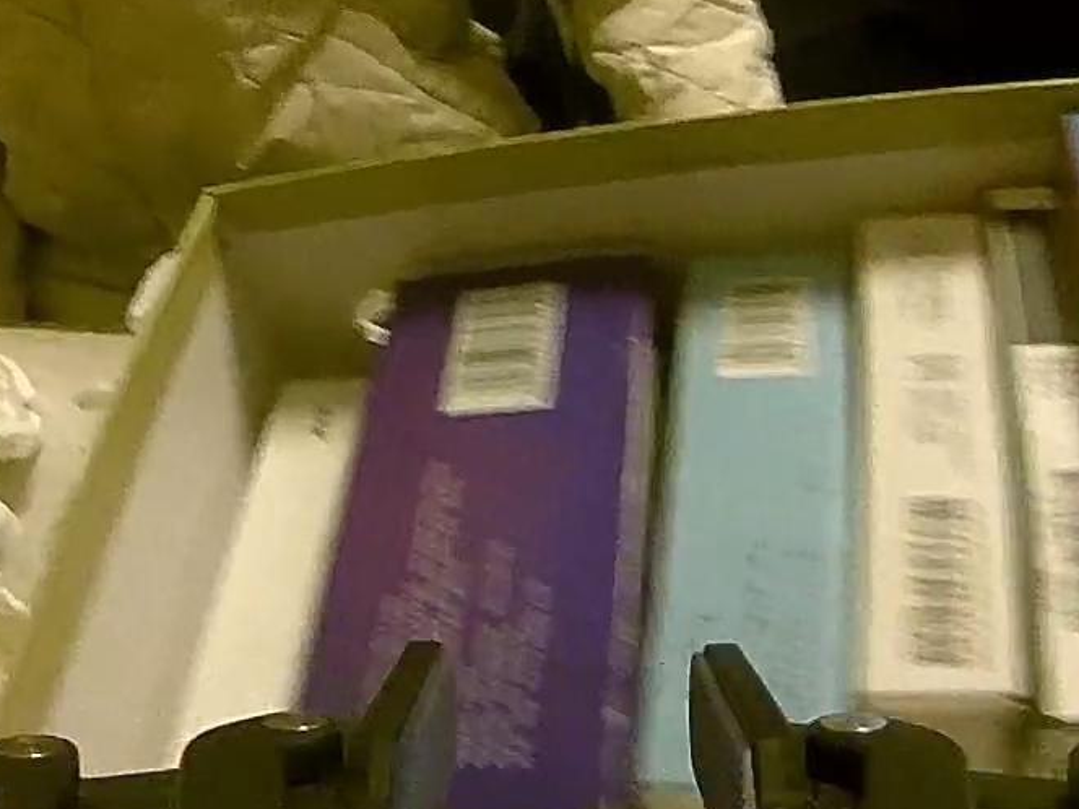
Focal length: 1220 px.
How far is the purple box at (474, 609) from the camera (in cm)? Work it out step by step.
Real size ≈ 6.5 cm
Edges: (320, 613), (642, 606)
Size in pixels = √((642 − 320)² + (613 − 606)²) = 322 px
Distance from the camera = focal length × real size / size in pixels = 1220 × 6.5 / 322 = 24.6 cm
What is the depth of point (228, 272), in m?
0.305
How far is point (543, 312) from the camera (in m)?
0.286
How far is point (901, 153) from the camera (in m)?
0.275
